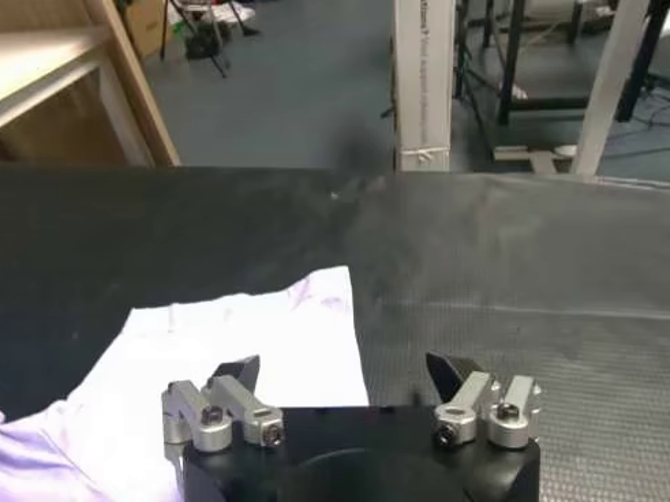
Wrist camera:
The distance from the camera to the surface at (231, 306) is 29.3 centimeters.
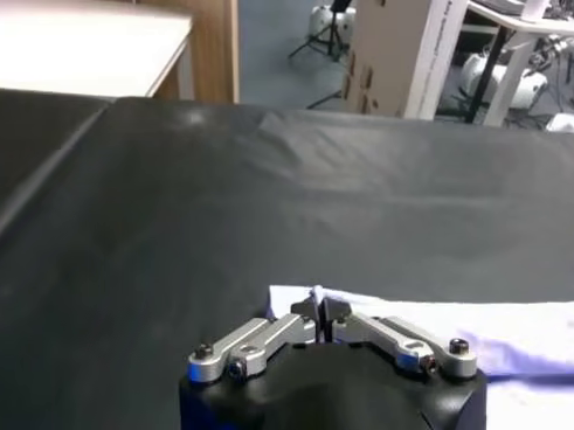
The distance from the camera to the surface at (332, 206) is 40.8 centimeters.
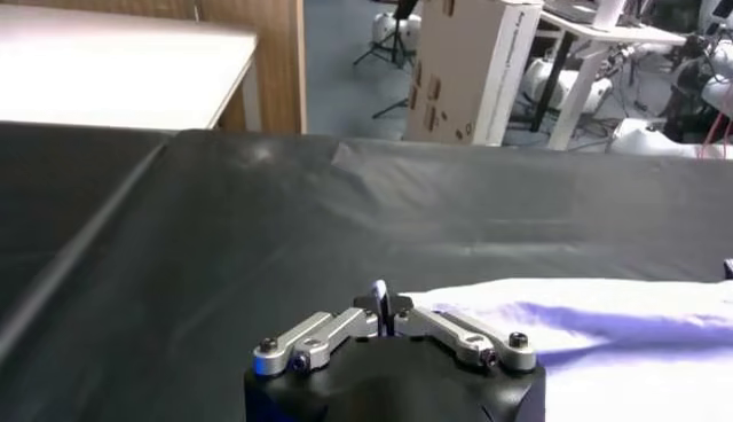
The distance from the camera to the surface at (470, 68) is 119.6 centimeters.
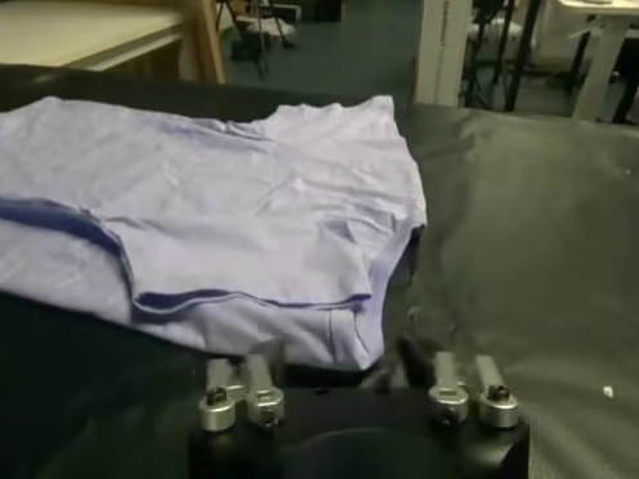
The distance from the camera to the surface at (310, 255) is 30.5 centimeters.
